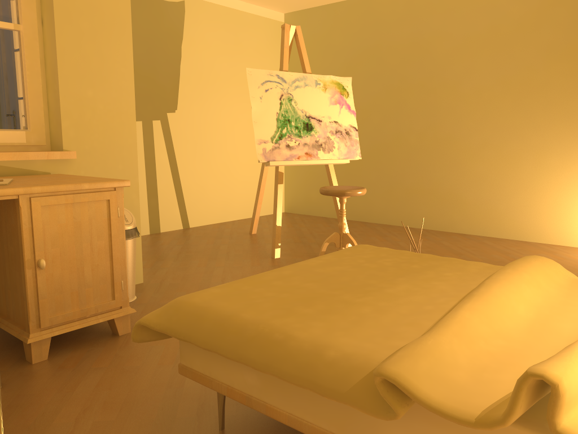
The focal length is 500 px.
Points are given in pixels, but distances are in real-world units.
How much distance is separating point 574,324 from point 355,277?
2.23 feet

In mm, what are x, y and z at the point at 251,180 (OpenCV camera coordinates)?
(-438, -425, 5843)

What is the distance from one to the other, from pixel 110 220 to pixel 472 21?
3.88 m

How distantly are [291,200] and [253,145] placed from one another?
2.91 ft

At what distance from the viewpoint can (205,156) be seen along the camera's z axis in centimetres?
528

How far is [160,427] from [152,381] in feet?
1.07

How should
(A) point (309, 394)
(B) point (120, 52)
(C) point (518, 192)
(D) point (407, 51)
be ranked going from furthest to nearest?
(D) point (407, 51) > (C) point (518, 192) > (B) point (120, 52) > (A) point (309, 394)

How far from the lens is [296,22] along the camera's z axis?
232 inches

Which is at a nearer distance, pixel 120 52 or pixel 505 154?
pixel 120 52

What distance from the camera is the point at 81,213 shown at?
2.12 meters

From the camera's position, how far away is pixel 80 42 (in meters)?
2.74

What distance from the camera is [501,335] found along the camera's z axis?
1202 mm

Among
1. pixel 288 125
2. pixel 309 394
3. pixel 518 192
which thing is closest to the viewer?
pixel 309 394

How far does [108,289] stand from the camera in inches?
88.8

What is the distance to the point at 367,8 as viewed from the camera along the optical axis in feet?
17.3

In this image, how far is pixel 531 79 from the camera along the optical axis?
4.33 m

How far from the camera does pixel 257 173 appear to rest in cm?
591

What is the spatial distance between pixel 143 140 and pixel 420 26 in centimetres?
291

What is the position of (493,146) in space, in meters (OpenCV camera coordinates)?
(1.88, -0.65, 4.61)

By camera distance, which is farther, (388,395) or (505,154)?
(505,154)

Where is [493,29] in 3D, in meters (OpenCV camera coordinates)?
(1.83, -1.68, 4.49)

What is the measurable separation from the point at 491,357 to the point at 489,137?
393 centimetres
